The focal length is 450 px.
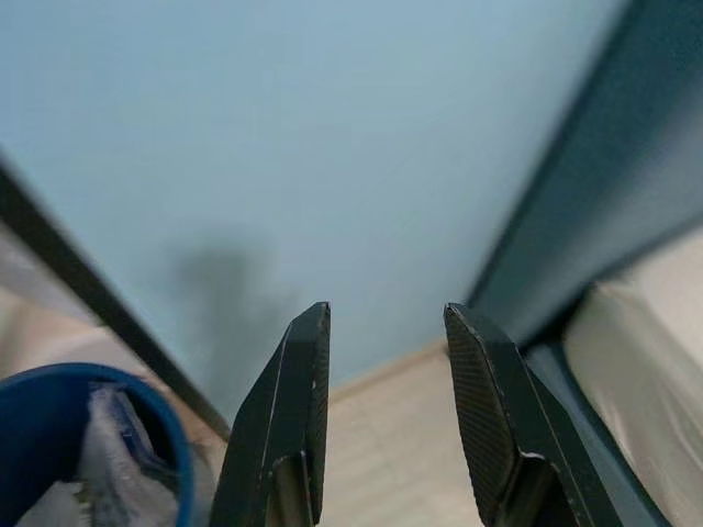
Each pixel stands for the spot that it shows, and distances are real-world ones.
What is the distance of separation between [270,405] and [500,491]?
0.039 metres

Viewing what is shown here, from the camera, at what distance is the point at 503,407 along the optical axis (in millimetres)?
73

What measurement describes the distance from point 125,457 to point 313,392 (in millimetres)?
539

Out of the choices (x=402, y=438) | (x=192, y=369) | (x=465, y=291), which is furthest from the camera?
(x=402, y=438)

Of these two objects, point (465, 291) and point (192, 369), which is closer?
point (192, 369)

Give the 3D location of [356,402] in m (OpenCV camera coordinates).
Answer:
(0.007, 0.262, 0.812)

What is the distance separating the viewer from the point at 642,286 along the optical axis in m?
0.528

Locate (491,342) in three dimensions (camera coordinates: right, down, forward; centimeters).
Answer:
(2.7, 1.6, 8.7)

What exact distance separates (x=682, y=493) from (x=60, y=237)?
0.684 m

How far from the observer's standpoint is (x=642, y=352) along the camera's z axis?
536 mm

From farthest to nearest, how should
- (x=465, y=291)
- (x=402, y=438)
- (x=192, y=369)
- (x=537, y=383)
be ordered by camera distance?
(x=402, y=438)
(x=465, y=291)
(x=192, y=369)
(x=537, y=383)

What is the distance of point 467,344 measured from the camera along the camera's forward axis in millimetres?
92

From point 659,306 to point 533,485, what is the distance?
0.556 metres

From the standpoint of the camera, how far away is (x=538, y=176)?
436 millimetres

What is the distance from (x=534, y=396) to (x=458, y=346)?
0.080ft

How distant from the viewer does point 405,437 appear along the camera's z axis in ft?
2.619

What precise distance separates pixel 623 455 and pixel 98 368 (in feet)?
2.196

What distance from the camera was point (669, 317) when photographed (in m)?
0.511

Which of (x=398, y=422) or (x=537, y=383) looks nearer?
(x=537, y=383)

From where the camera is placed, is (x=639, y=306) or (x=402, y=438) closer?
(x=639, y=306)

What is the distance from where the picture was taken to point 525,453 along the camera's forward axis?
66mm

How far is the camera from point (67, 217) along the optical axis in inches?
9.35

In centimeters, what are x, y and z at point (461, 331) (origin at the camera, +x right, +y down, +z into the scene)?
(2.3, 1.6, 9.6)
